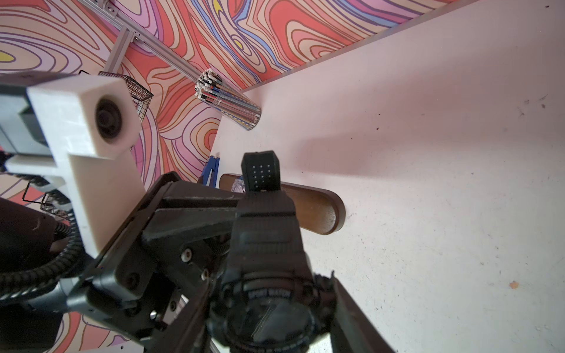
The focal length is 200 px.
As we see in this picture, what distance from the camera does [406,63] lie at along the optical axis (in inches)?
14.36

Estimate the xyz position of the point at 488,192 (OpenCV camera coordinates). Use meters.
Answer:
(0.269, 0.019, 0.246)

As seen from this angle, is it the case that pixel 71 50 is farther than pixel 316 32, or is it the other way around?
pixel 71 50

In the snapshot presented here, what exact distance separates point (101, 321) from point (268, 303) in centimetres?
9.9

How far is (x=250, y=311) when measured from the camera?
75 millimetres

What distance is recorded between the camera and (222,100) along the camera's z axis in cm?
55.5

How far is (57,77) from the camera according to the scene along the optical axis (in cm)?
9.0

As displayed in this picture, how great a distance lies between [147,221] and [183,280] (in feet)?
0.150

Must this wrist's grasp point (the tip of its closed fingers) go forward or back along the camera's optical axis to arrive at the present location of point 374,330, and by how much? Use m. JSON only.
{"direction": "back", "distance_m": 0.032}

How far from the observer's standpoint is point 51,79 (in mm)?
88

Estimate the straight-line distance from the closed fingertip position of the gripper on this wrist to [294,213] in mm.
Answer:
35

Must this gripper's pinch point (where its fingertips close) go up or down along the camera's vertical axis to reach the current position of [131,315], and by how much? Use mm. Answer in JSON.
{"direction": "down", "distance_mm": 25}

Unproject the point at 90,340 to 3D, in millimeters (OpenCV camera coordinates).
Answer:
(-551, 465, 598)

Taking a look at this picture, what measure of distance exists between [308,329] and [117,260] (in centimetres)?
9.8

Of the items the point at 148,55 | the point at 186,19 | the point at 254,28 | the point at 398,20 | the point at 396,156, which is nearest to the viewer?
the point at 396,156

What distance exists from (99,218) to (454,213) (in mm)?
370

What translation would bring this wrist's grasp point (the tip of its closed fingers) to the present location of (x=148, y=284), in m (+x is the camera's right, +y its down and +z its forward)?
(-0.079, 0.013, 0.030)

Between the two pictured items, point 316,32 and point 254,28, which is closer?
point 316,32

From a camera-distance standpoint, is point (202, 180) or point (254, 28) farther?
point (202, 180)

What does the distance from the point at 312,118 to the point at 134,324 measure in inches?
18.13

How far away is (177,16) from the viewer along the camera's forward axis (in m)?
0.578

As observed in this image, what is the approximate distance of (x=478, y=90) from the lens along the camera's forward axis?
0.282 meters

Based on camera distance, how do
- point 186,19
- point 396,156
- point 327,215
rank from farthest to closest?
point 186,19 → point 396,156 → point 327,215

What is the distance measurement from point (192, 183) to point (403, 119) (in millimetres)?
358

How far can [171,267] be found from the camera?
0.415ft

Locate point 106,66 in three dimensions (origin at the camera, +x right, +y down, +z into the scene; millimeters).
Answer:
(-508, -314, 602)

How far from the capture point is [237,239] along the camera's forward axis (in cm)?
8.7
